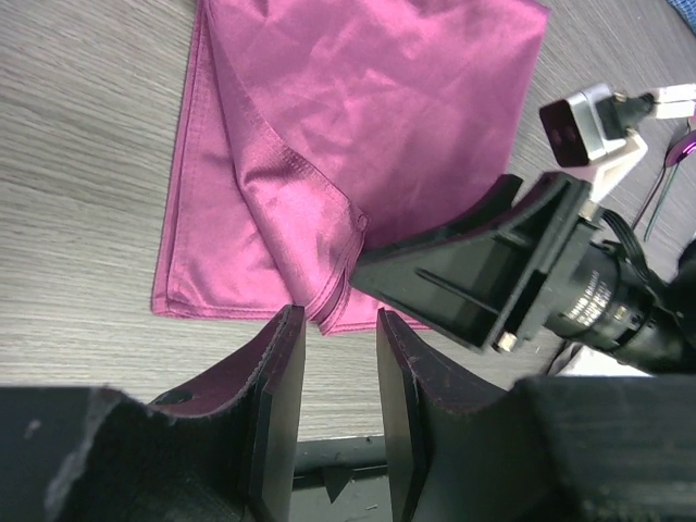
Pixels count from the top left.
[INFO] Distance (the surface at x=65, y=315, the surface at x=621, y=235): 285 millimetres
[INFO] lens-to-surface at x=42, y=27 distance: 162 millimetres
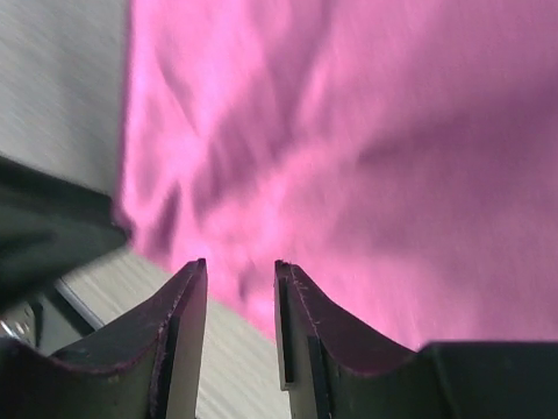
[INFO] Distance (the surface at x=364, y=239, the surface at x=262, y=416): 134 millimetres
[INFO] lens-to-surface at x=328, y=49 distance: 152 millimetres
